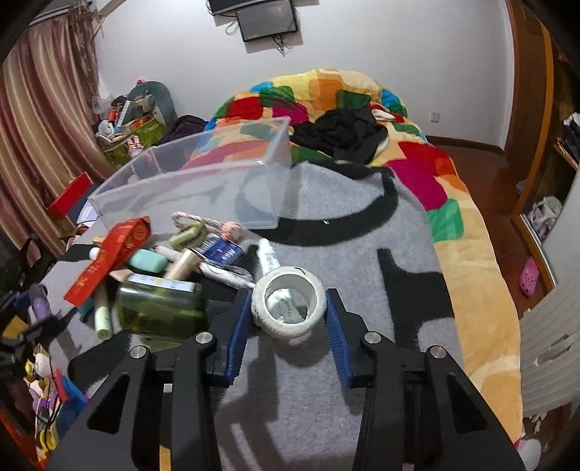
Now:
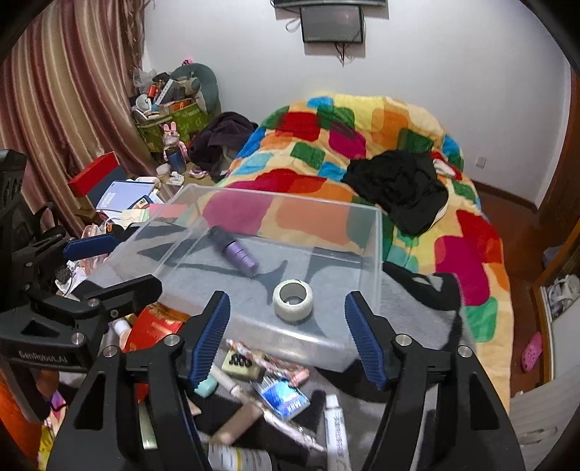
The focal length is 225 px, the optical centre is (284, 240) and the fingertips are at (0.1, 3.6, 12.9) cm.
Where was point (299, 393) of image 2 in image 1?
[234, 244]
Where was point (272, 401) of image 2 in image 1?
[209, 255]
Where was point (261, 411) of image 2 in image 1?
[199, 261]
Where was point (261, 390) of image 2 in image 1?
[200, 251]
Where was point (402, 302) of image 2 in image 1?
[326, 176]
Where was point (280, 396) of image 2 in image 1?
[216, 249]
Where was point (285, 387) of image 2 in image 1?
[221, 243]
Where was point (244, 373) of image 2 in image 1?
[185, 235]
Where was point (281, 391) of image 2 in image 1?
[217, 246]
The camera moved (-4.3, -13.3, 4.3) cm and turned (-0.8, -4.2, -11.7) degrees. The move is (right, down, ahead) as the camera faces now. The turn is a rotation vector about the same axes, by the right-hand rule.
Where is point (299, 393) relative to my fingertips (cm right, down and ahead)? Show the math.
Same point in image 1: (234, 244)
Lens distortion: too large to triangulate
Depth by eye ≈ 15.4 cm
Right of the camera ≈ 1.3 cm
Down from the camera ≈ 12.6 cm
Offset = (right, down, depth) - fingertips = (1.3, 12.6, 15.4) - (0.1, 3.6, 12.9) = (1.2, 9.0, 2.5) cm
If I closed now, would that point be between the fingertips? no
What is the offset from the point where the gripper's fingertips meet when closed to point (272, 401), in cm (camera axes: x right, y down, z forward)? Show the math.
Same point in image 1: (209, 255)
Lens distortion: too large to triangulate
Depth by eye ≈ 15.0 cm
Right of the camera ≈ -1.0 cm
Down from the camera ≈ 13.3 cm
Offset = (right, down, depth) - fingertips = (-1.0, 13.3, 15.0) - (0.1, 3.6, 12.9) = (-1.1, 9.7, 2.1) cm
If I closed now, would that point be between the fingertips? no
